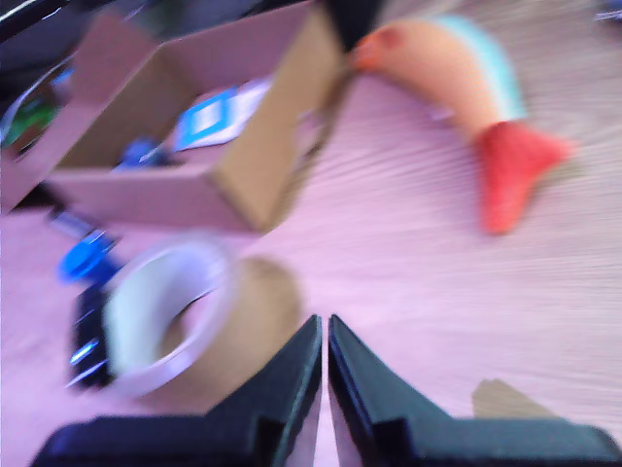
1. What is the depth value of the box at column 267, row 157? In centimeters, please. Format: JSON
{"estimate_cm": 31.6}
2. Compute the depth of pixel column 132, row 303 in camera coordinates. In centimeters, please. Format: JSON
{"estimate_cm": 27.6}
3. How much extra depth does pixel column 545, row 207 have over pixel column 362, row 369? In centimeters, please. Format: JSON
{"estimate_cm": 15.2}
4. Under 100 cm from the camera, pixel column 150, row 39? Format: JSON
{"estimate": true}
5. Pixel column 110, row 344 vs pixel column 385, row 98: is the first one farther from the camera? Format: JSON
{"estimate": false}
